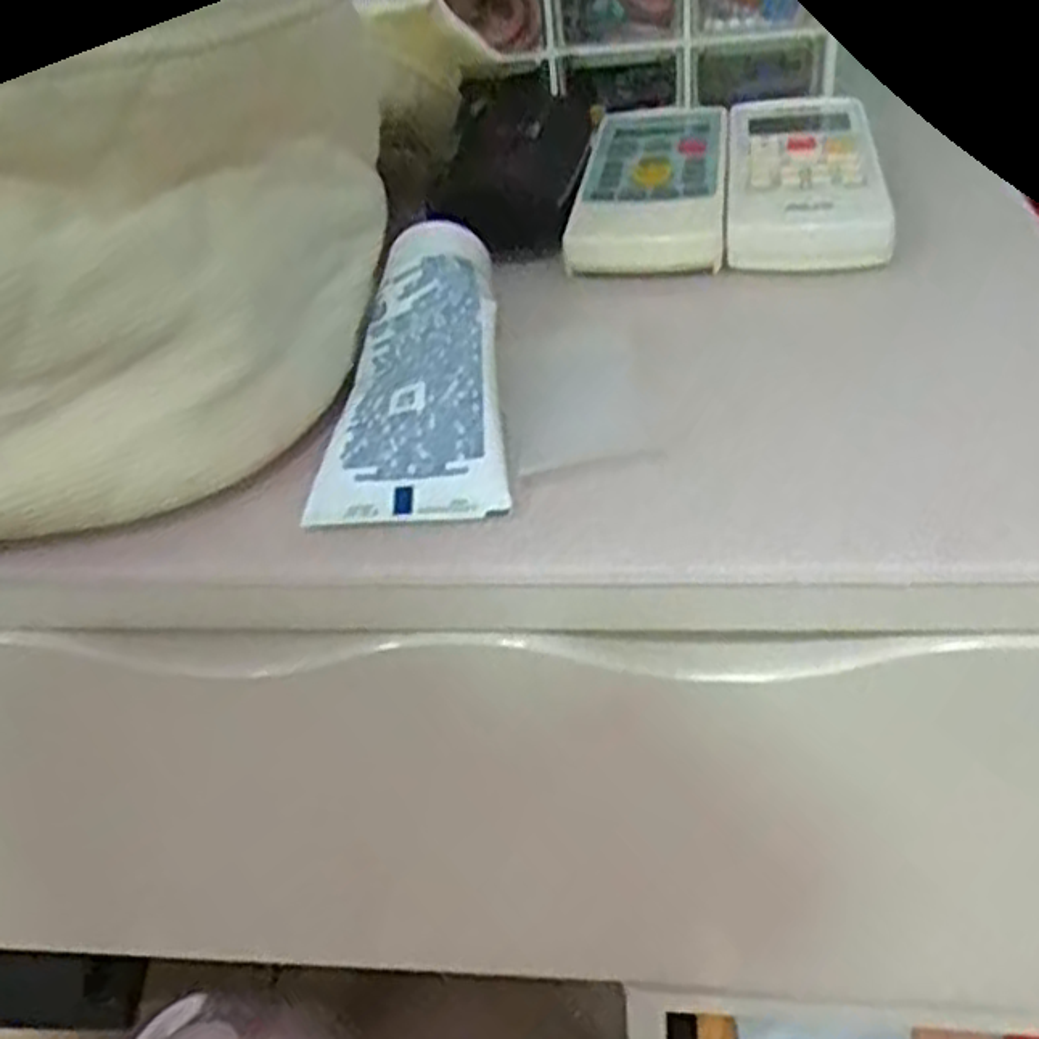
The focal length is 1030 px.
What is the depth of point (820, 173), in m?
0.382
